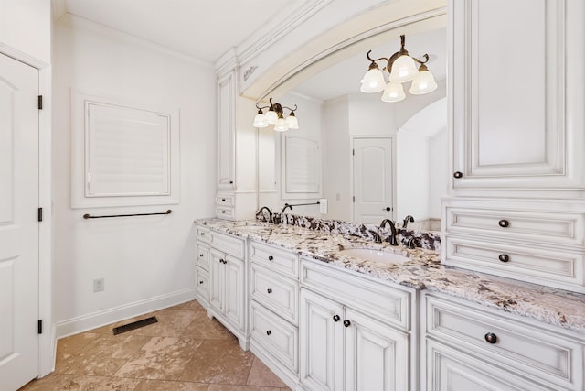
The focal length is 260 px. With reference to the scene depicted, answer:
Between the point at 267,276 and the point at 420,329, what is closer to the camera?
the point at 420,329

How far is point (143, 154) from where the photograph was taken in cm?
258

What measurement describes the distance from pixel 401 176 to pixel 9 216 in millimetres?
2468

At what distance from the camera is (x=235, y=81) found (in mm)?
2766

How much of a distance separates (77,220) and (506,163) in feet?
9.79

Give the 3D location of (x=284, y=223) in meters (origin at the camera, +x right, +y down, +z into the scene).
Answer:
(-0.08, 0.28, 2.56)

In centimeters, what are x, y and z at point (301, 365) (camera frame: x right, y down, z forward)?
(5, 98, 152)

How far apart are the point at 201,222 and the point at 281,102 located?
4.97ft

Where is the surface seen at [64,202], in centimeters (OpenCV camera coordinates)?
(-191, 6, 220)

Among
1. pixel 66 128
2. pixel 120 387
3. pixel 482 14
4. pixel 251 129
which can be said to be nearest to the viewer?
pixel 482 14

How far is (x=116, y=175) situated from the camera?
2434mm

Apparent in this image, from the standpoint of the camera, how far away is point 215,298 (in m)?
2.43

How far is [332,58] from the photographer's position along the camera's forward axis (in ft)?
6.80

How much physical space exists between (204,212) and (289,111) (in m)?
1.49

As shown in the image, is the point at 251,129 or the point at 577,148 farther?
the point at 251,129

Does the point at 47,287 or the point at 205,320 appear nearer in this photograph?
the point at 47,287

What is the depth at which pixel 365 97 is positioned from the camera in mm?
1964

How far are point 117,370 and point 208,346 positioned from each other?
0.61 metres

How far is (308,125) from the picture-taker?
246cm

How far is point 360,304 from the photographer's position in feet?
3.95

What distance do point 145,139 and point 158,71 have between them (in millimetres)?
733

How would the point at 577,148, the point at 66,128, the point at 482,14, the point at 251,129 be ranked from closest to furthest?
the point at 577,148 < the point at 482,14 < the point at 66,128 < the point at 251,129

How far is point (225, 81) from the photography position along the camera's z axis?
293cm
